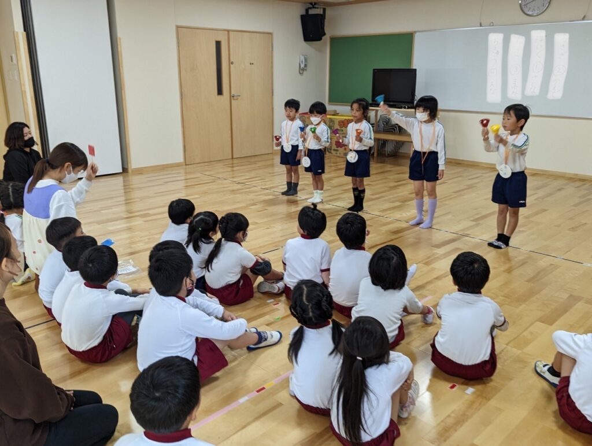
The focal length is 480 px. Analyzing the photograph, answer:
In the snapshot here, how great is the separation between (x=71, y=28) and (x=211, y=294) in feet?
16.1

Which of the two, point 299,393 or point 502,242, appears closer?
point 299,393

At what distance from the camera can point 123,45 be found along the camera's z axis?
22.0ft

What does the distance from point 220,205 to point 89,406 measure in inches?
145

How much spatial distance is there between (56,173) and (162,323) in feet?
5.39

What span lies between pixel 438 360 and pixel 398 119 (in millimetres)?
2753

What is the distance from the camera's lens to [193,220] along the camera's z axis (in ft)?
9.59

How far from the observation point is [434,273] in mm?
3506

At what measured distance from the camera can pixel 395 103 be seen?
795cm

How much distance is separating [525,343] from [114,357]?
84.7 inches

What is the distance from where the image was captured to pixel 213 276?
2.90 m

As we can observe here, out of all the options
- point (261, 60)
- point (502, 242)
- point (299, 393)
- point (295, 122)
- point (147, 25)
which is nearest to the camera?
point (299, 393)

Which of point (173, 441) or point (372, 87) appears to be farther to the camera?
point (372, 87)

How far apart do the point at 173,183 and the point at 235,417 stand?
16.0ft

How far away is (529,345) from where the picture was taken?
256 centimetres

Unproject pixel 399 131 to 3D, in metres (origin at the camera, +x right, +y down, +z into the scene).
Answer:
(1.74, -1.53, 8.10)

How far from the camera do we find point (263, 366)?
2375 millimetres

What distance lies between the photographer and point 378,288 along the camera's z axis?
7.68ft

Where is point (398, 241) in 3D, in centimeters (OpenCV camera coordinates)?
(89, 16, 421)

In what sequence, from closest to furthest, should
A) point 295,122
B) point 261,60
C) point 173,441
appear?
point 173,441
point 295,122
point 261,60

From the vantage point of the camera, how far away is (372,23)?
8523mm

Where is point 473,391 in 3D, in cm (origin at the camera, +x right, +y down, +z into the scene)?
(80, 76, 218)
